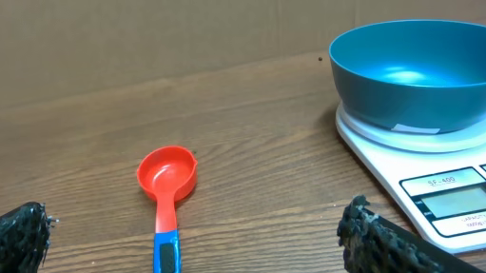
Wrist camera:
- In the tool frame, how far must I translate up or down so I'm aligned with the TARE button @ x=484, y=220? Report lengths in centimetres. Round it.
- The up/down move of the end effector in its own frame that lines it up with the TARE button @ x=484, y=220 is 11 centimetres down.
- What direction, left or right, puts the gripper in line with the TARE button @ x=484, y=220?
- I'd say right.
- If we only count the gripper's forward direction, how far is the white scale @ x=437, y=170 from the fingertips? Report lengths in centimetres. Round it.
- The white scale @ x=437, y=170: 15 centimetres.
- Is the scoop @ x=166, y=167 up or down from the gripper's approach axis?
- In the gripper's own frame, pointing straight at the scoop @ x=166, y=167 requires the gripper to move down.
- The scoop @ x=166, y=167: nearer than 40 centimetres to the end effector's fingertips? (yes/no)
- yes
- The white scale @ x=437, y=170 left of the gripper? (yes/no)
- no
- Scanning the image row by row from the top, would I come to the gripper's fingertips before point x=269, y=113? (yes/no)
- No.
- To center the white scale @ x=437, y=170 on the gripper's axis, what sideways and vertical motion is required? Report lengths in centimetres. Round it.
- Shift 21 centimetres to the right and 10 centimetres down.
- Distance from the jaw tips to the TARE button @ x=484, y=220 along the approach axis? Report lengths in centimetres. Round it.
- 10 centimetres along the approach axis.
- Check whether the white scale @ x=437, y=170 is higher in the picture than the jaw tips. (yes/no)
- Yes.
